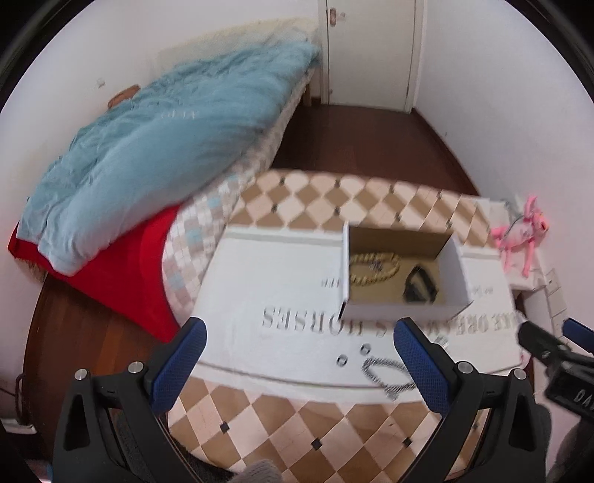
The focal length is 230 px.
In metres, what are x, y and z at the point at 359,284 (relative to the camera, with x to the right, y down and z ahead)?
(0.092, 0.048, 0.337)

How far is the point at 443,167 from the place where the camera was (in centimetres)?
127.4

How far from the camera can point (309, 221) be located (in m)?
0.416

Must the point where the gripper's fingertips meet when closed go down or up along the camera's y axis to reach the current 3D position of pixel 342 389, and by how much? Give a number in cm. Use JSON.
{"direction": "down", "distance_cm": 14.1}

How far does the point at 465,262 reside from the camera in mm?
345

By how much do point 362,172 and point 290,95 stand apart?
23.75 inches

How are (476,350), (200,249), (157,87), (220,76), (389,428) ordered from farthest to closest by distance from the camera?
(157,87) → (220,76) → (200,249) → (476,350) → (389,428)

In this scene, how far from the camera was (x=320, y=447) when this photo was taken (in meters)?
0.207

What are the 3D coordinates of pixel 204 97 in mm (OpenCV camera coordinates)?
(-239, -393, 442)

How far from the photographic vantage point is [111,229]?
0.296 metres

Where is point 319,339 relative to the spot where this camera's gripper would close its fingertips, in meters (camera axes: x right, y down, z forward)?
(0.028, 0.083, 0.164)

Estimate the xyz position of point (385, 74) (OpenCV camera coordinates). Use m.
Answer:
(0.827, -1.679, 1.552)

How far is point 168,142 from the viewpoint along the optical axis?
348 mm

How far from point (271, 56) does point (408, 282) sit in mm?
1567

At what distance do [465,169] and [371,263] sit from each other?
1353 millimetres

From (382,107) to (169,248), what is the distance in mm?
2378

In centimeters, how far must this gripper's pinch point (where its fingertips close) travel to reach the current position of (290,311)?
19.7

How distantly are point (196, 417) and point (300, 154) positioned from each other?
1425 millimetres

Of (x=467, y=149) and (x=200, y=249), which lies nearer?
(x=200, y=249)

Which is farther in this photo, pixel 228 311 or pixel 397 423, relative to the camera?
pixel 228 311

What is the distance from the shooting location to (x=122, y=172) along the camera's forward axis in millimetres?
296

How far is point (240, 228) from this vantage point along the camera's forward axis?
1.368 feet

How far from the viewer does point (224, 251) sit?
0.388m

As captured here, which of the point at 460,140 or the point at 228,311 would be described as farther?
the point at 460,140

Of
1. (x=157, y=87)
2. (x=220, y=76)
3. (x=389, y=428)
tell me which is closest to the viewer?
(x=389, y=428)

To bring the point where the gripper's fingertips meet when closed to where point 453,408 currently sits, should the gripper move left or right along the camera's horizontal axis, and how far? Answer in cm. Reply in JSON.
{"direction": "right", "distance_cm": 4.6}

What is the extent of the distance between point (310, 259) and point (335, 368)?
0.578 feet
